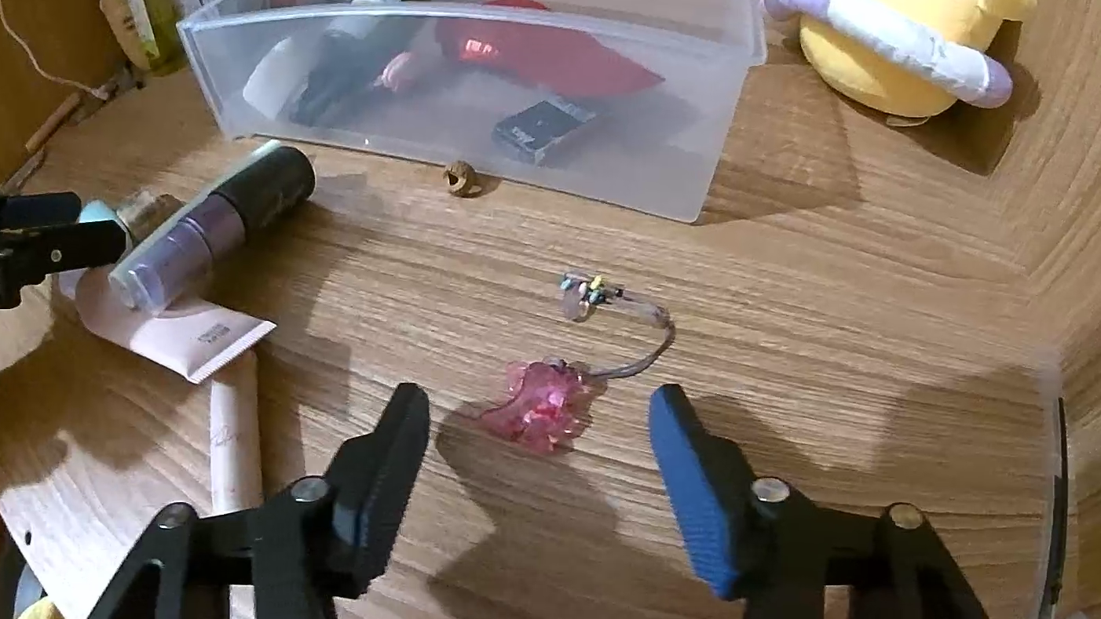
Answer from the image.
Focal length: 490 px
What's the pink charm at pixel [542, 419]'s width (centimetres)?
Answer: 2.4 cm.
